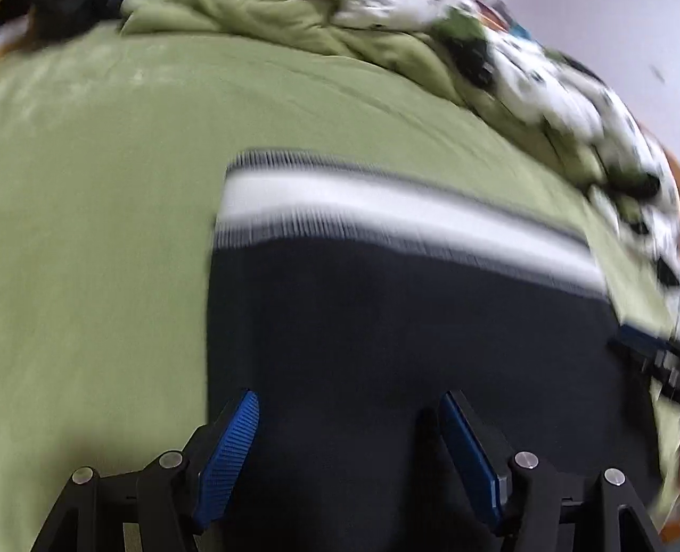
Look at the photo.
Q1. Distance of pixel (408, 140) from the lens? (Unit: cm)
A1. 36.2 centimeters

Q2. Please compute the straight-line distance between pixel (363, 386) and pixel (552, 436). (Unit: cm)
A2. 11.1 centimeters

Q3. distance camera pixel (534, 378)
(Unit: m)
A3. 0.146 meters

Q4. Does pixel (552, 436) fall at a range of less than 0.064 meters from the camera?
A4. No

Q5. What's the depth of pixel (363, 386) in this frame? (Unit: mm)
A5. 121 millimeters

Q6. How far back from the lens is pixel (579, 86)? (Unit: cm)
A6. 50.4 centimeters

